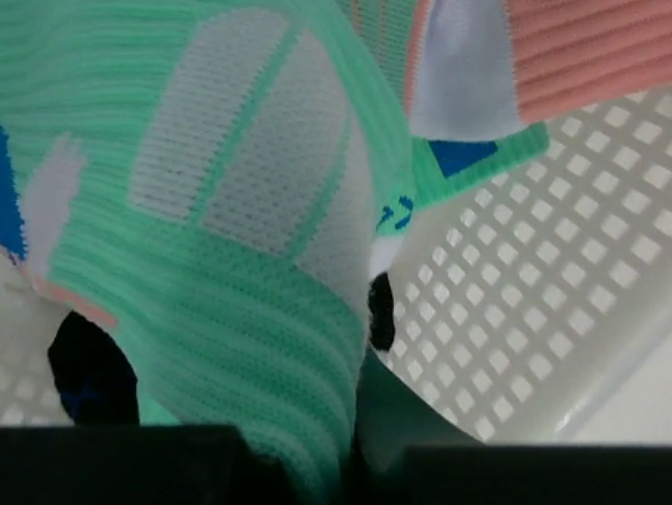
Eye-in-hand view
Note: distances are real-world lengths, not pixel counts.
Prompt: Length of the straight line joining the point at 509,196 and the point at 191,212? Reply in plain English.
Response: That's roughly 180 millimeters.

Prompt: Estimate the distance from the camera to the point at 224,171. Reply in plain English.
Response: Around 79 millimeters.

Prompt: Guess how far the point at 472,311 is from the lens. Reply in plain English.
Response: Around 229 millimeters.

